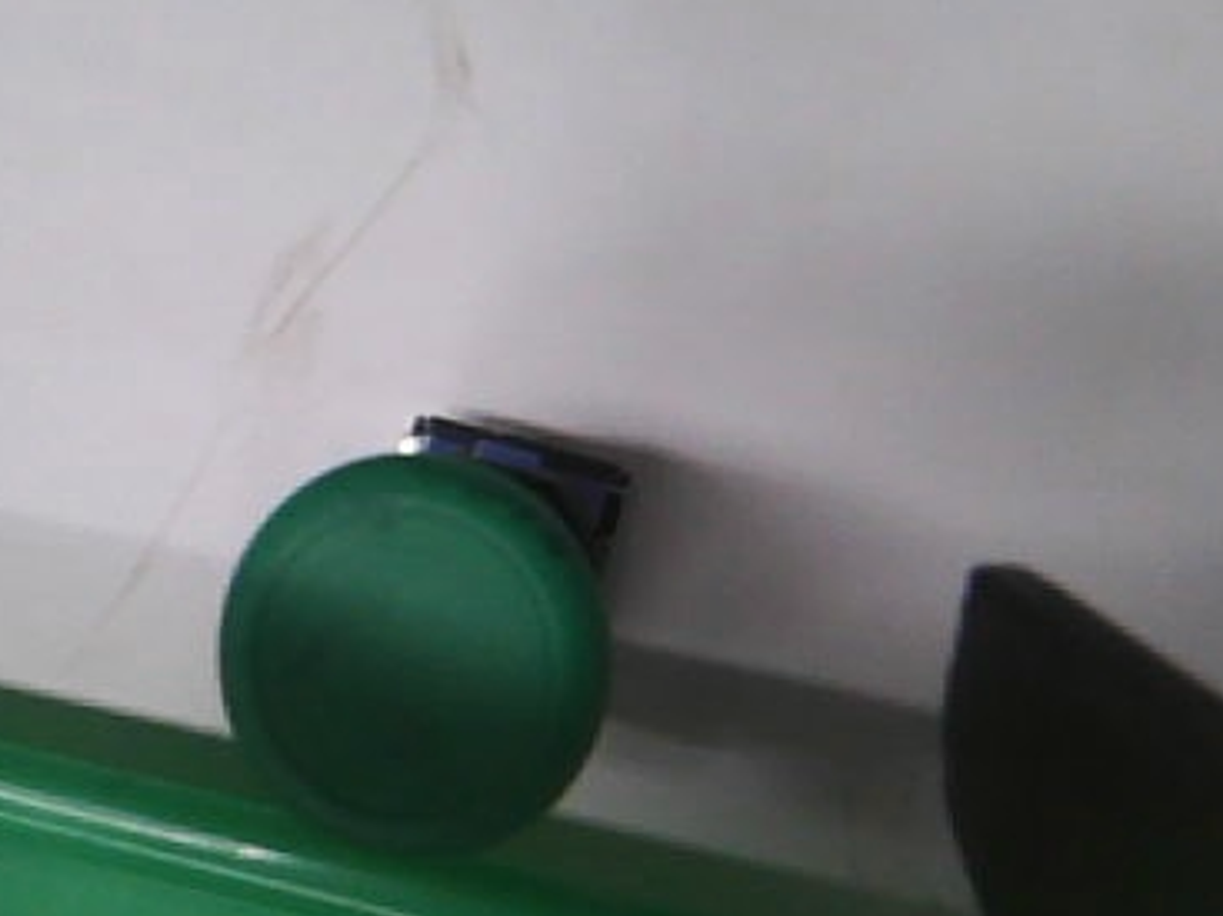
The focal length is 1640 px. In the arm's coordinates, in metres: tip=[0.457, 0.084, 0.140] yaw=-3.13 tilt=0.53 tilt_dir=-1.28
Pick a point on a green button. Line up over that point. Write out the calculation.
Green button: pixel (414, 647)
Going straight down, the gripper lands at: (505, 662)
Error right in the image ≈ -0.009 m
Error up in the image ≈ 0.001 m
Image right, in the arm's axes = (cos(yaw), sin(yaw)) = (cos(-3.13), sin(-3.13)) = (-1.000, -0.012)
Image up, in the arm's axes = (-sin(yaw), cos(yaw)) = (0.012, -1.000)
Move = error right × image right + error up × image up = -0.009 × (-1.000, -0.012) + 0.001 × (0.012, -1.000) = (0.009, -0.001) m
Target = tip + move = (0.457, 0.084) + (0.009, -0.001) = (0.466, 0.083) m
Length of the move = √(0.009² + (-0.001)²) = 0.009 m
Lined up before the move (within 0.02 m)? 0.009 < 0.02, so yes
